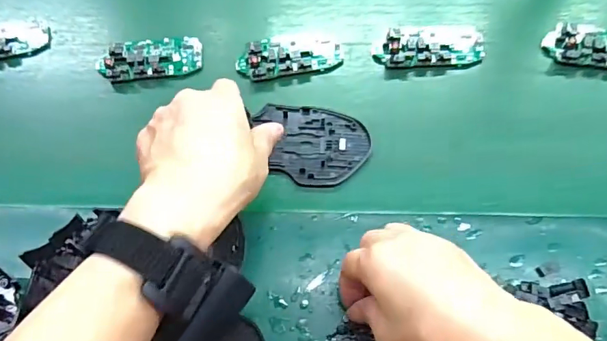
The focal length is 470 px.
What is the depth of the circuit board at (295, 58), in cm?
43.0
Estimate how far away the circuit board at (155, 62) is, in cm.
44.0
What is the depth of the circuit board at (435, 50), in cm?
43.1
